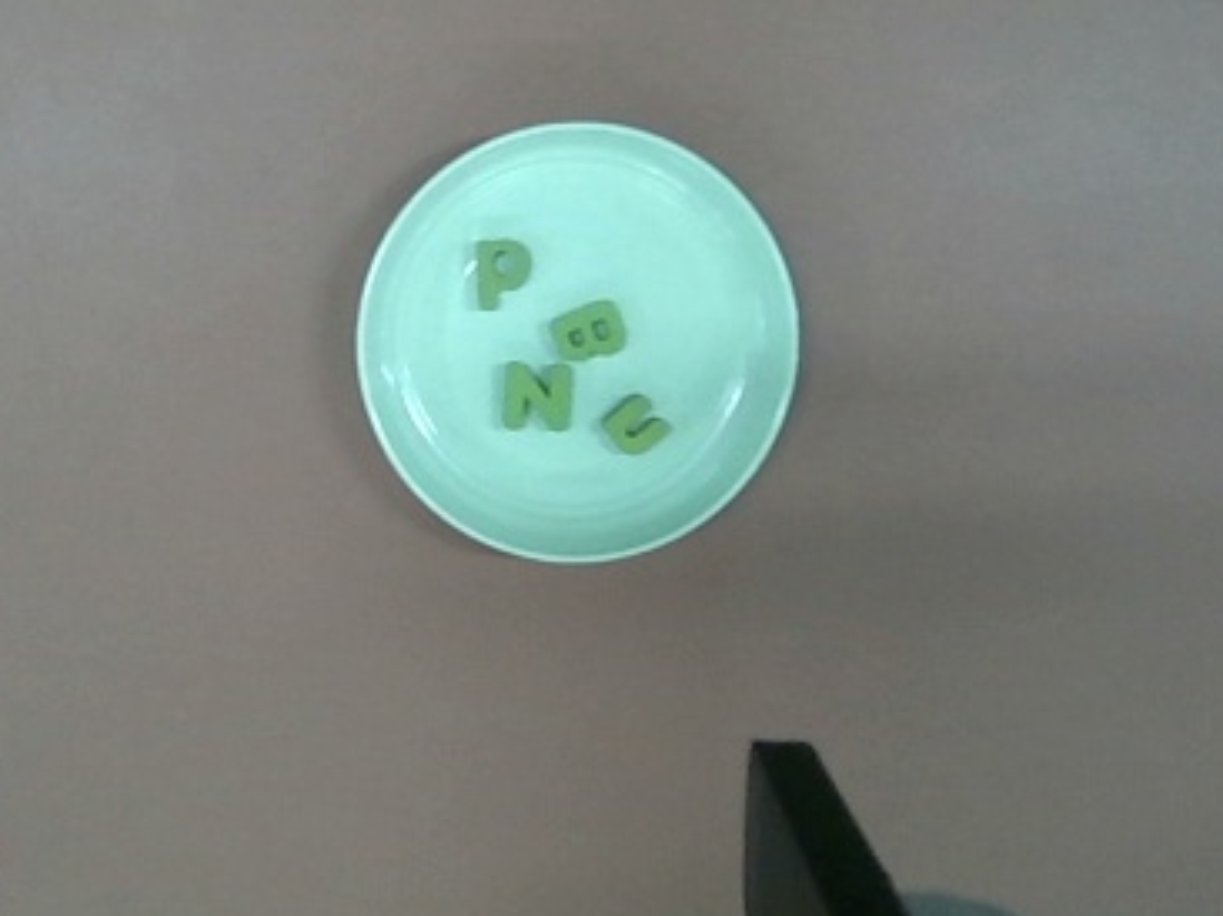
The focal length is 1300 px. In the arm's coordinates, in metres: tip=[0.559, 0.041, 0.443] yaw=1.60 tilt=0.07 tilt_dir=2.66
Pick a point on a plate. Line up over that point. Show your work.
Plate: at (576, 325)
Going straight down, the gripper lands at: (398, 434)
Gap right in the image ≈ 0.083 m
Gap up in the image ≈ 0.047 m
Image right, in the arm's axes = (cos(yaw), sin(yaw)) = (cos(1.60), sin(1.60)) = (-0.029, 1.000)
Image up, in the arm's axes = (-sin(yaw), cos(yaw)) = (-1.000, -0.029)
Move = gap right × image right + gap up × image up = 0.083 × (-0.029, 1.000) + 0.047 × (-1.000, -0.029) = (-0.049, 0.082) m
Target = tip + move = (0.559, 0.041) + (-0.049, 0.082) = (0.510, 0.123) m
Length of the move = √((-0.049)² + 0.082²) = 0.096 m
Lined up to begin with (within 0.02 m)? 0.096 ≥ 0.02, so no
